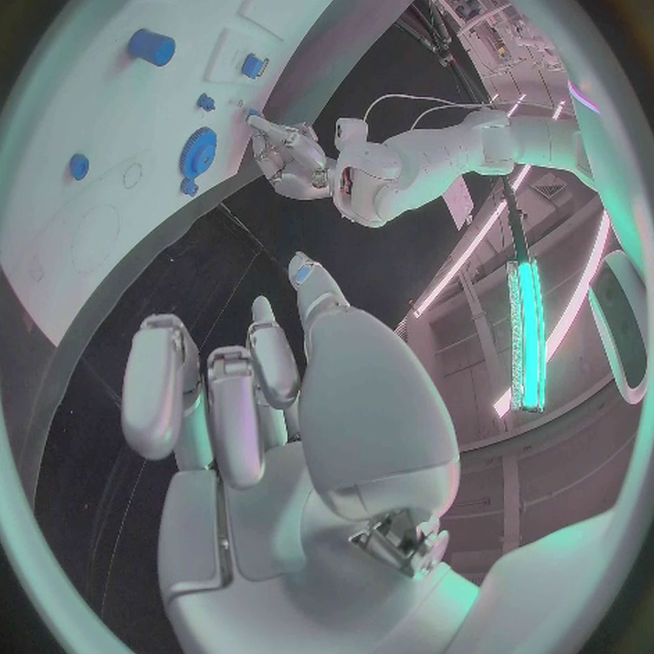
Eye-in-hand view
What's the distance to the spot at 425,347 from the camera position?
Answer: Around 9 feet.
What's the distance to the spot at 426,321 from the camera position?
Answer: Around 9 feet.
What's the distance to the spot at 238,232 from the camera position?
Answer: Around 3 feet.
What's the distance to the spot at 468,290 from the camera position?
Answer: Around 7 feet.
